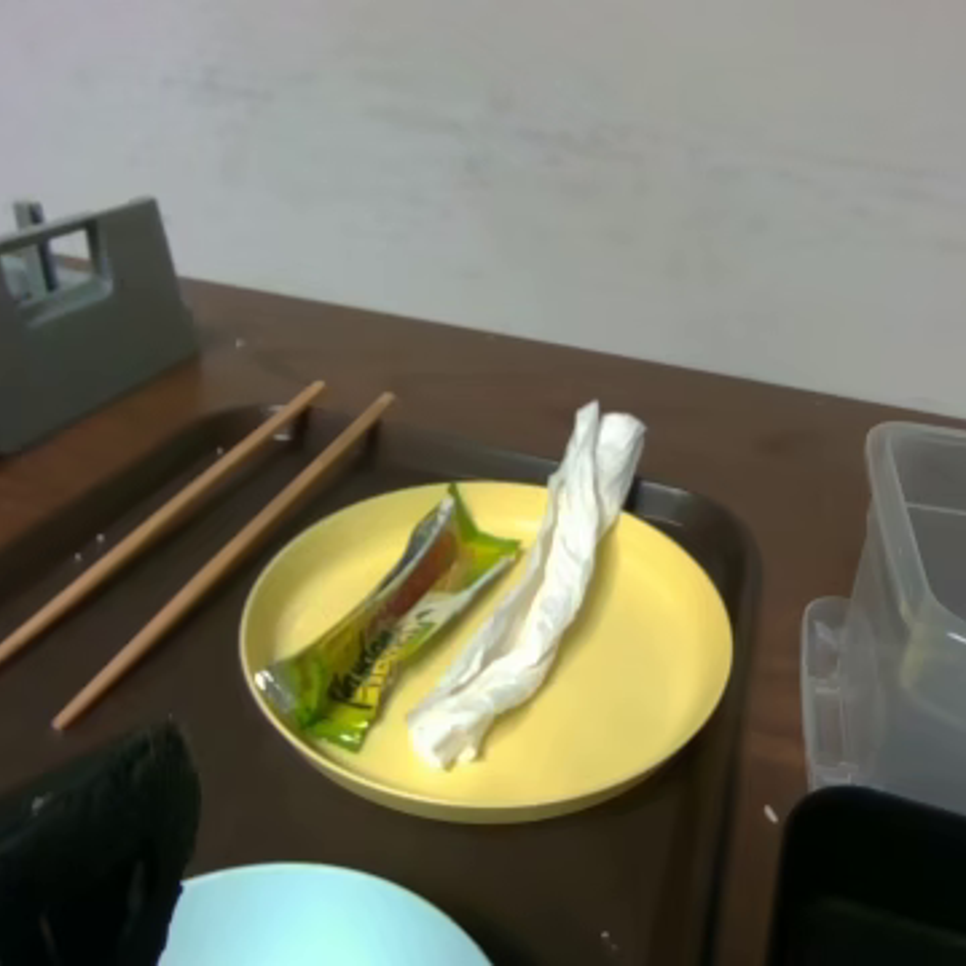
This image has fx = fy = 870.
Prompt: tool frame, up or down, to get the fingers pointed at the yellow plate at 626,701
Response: Down.

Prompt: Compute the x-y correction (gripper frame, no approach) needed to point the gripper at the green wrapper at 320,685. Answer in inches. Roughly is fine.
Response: Left by 4 inches, then down by 5 inches.

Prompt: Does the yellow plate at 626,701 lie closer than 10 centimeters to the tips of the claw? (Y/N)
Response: N.

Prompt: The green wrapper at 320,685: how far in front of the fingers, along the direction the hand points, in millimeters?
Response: 169 millimeters.

